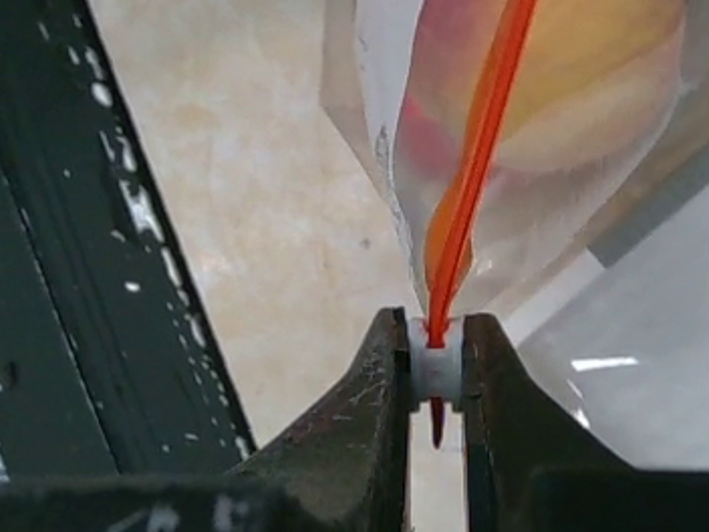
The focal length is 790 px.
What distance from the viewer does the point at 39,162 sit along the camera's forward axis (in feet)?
1.343

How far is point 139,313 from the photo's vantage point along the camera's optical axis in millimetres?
406

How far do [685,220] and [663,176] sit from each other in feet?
0.076

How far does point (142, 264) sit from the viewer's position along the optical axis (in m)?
0.404

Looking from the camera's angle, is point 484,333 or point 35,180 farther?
point 35,180

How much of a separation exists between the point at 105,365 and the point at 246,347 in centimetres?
7.0

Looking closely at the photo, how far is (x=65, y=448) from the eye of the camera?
413mm

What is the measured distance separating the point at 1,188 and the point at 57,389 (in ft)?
0.335

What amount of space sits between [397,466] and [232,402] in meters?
0.333

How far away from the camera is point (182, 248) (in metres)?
0.401

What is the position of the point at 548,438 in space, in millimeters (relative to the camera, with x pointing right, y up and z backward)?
(21, -18, -84)

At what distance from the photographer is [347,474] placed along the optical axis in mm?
75

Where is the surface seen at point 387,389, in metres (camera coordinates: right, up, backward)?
(0.004, -0.015, -0.100)

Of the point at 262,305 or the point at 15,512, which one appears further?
the point at 262,305

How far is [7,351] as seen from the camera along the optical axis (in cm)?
41.5

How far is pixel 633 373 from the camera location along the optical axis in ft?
1.179

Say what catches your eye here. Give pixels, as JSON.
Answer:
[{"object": "peach fruit", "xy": [571, 25]}, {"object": "zipper", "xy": [520, 25]}]
